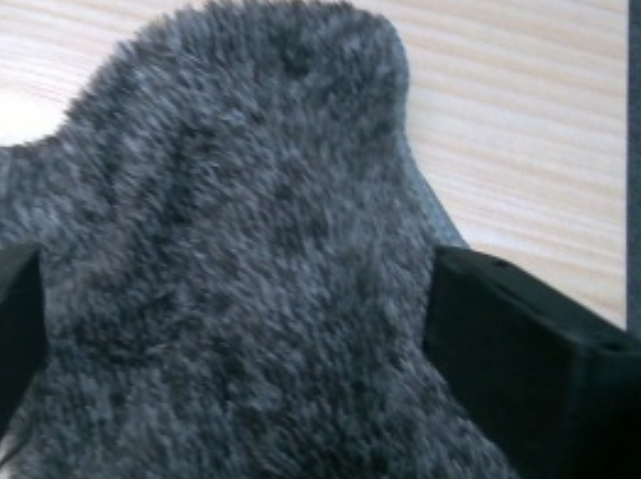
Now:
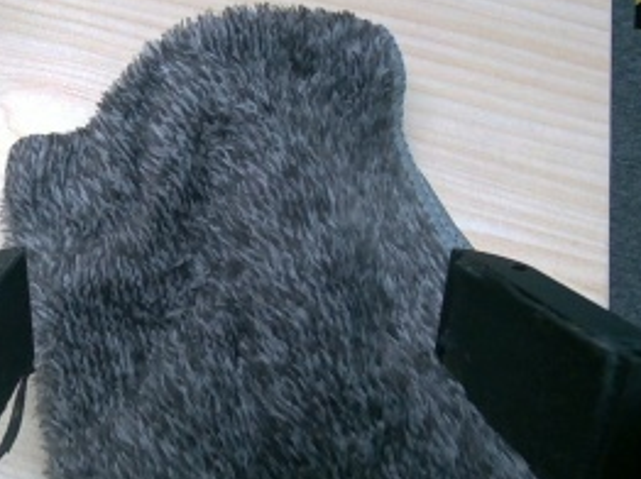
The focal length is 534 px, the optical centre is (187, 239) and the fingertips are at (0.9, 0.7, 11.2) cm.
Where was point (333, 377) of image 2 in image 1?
[333, 428]
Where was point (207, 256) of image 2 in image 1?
[192, 286]
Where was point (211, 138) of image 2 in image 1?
[193, 153]
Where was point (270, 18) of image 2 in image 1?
[258, 12]
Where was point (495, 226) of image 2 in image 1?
[504, 236]
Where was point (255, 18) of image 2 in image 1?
[241, 12]
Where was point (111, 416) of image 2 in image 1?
[87, 470]
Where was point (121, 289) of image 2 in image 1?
[95, 327]
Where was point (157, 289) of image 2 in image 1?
[136, 325]
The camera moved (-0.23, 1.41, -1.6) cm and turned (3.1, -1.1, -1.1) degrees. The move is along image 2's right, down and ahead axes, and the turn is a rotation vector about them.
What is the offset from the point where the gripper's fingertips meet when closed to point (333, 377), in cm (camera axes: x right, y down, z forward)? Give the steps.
In image 1: (333, 428)
Lens distortion: small
Without the rotation = (333, 428) rotated by (-3.1, 1.1, 1.1) degrees = (343, 465)
Disparity in y = 465 - 377 = 88 px
Pixels from centre = 465 - 239 = 226 px
Depth = (focal length × move down - pixels from centre × move ahead) / disparity = (534 × 1.41 - 226 × (-1.6)) / 88 = (752.94 - (-361.6)) / 88 = 1114.54 / 88 = 12.7 cm
Right of the camera = (x - centre x) × depth / focal length = (333 - 187) × 12.7 / 534 = 3.5 cm
Down from the camera = (y - centre y) × depth / focal length = (377 - 239) × 12.7 / 534 = 3.3 cm
Offset = (right, down, depth) - fingertips = (3.5, 3.3, 12.7) - (0.9, 0.7, 11.2) = (2.6, 2.6, 1.5) cm
Between the fingers? no
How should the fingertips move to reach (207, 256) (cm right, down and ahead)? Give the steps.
In image 1: (192, 286)
Lens distortion: small
Without the rotation = (192, 286) rotated by (-3.1, 1.1, 1.1) degrees = (201, 315)
Disparity in y = 315 - 256 = 59 px
Pixels from centre = 315 - 239 = 76 px
Depth = (focal length × move down - pixels from centre × move ahead) / disparity = (534 × 1.41 - 76 × (-1.6)) / 59 = (752.94 - (-121.6)) / 59 = 874.54 / 59 = 14.8 cm
Right of the camera = (x - centre x) × depth / focal length = (207 - 187) × 14.8 / 534 = 0.6 cm
Down from the camera = (y - centre y) × depth / focal length = (256 - 239) × 14.8 / 534 = 0.5 cm
Offset = (right, down, depth) - fingertips = (0.6, 0.5, 14.8) - (0.9, 0.7, 11.2) = (-0.3, -0.2, 3.6) cm
Between the fingers? no
